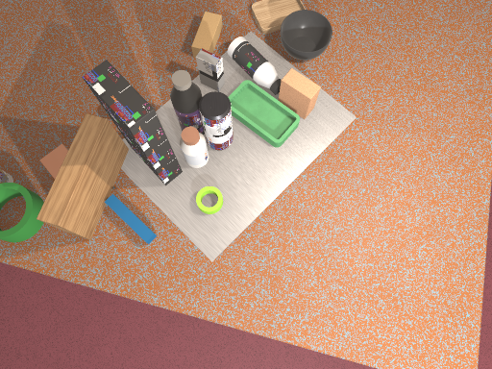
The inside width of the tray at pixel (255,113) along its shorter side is 60 millimetres.
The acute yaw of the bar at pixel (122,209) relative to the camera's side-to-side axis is 42°.
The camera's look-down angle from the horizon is 72°.
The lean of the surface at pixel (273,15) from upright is 90°.
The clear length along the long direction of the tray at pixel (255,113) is 126 millimetres.
